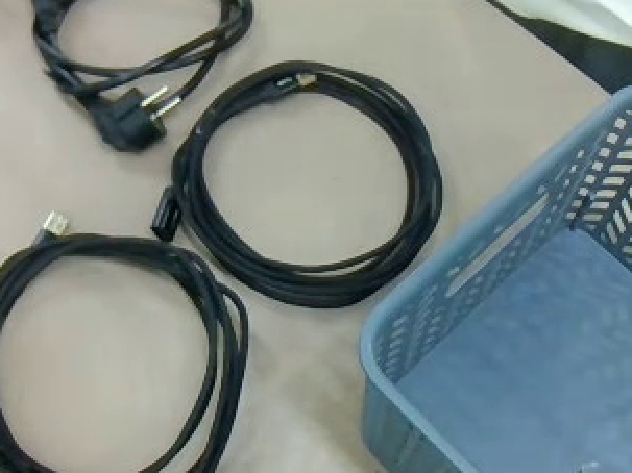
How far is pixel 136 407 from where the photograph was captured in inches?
15.79

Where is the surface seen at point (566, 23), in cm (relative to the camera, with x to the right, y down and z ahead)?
(19.4, -16.9, 55.5)

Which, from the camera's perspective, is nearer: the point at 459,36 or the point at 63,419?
the point at 63,419

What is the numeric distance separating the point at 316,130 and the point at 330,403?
0.605 ft

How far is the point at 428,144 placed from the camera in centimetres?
47.1

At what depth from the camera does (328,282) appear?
431 mm

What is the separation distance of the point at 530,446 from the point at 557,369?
5.1 cm

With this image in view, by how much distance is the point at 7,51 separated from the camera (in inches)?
20.52

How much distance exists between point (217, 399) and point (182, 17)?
11.69 inches

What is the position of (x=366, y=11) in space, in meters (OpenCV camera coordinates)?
(0.037, -0.170, 0.553)

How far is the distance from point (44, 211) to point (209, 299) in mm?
133

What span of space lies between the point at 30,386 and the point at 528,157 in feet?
1.14

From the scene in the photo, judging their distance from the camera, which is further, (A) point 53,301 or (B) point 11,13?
(B) point 11,13

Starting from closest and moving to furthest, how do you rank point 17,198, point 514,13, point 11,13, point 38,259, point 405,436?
1. point 405,436
2. point 38,259
3. point 17,198
4. point 11,13
5. point 514,13

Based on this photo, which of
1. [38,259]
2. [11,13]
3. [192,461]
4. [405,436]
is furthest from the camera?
[11,13]

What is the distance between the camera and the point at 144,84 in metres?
0.51

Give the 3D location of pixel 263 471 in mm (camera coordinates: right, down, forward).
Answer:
(-28, 125, 387)

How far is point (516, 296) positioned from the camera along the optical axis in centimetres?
44.3

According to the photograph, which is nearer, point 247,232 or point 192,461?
point 192,461

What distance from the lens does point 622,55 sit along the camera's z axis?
1.832 feet

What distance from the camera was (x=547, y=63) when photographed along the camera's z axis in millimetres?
541

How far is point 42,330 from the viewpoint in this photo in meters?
0.42

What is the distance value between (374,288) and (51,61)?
27.2cm
